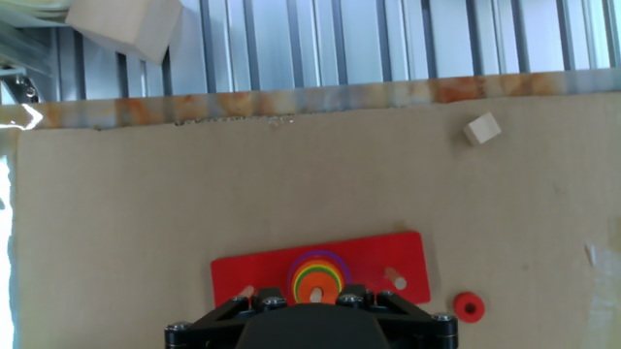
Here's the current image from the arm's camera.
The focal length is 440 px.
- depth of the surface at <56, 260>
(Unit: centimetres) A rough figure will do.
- It's roughly 39 centimetres from the lens.
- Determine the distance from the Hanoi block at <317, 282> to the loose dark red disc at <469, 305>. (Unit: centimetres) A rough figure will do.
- Around 14 centimetres.
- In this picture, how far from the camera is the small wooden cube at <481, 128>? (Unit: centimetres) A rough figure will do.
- That's 36 centimetres.
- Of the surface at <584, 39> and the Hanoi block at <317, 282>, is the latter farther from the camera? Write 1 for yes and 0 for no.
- 0
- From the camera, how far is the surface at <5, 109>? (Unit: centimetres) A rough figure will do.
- Looks like 40 centimetres.
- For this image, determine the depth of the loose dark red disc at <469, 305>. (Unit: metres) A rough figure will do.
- Roughly 0.37 metres.
